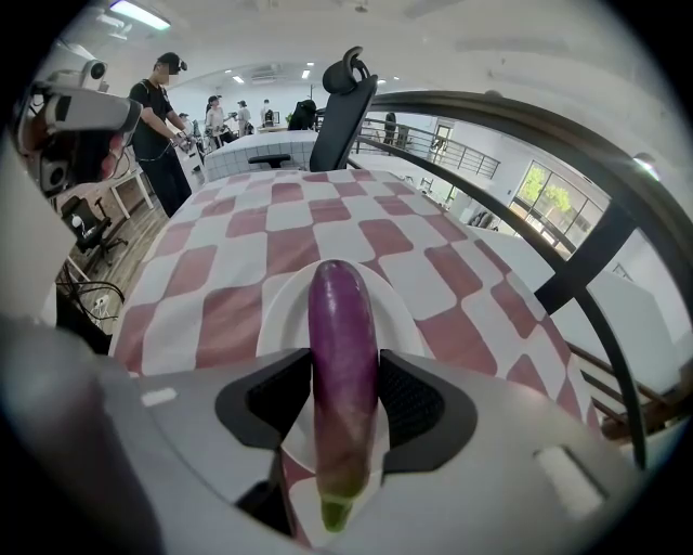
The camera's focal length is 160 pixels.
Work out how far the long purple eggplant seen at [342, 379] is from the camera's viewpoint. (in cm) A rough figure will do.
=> around 8 cm
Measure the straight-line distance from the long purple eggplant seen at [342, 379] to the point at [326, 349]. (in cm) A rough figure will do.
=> around 2 cm
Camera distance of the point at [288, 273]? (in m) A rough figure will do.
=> around 0.18 m
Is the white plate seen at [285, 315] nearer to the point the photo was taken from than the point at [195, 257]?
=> yes
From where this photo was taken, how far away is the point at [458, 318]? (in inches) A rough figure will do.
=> around 6 in
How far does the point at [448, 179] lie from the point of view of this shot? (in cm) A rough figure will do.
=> around 40 cm
